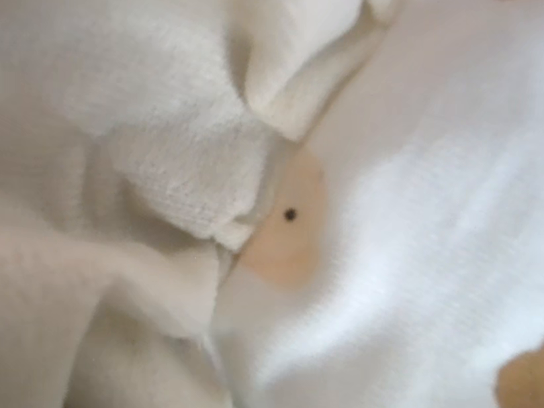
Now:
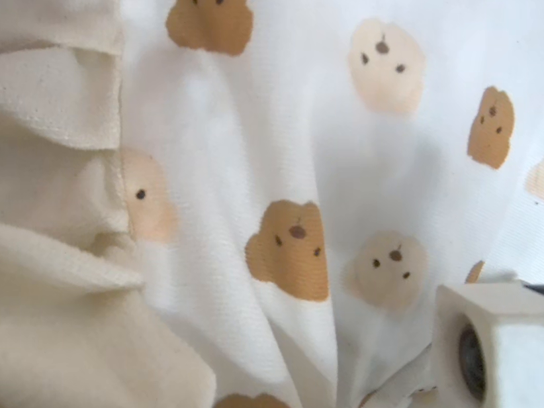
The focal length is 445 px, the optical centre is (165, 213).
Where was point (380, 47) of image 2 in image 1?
out of view
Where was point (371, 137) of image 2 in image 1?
out of view
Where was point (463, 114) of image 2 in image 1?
out of view
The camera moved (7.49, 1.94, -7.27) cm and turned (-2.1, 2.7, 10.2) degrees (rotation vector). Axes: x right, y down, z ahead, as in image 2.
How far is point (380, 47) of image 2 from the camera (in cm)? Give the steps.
Match in image 1: out of view, so can't triangulate
Estimated depth: about 15.5 cm
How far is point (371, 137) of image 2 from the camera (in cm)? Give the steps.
Match in image 1: out of view, so can't triangulate
Estimated depth: about 15.8 cm
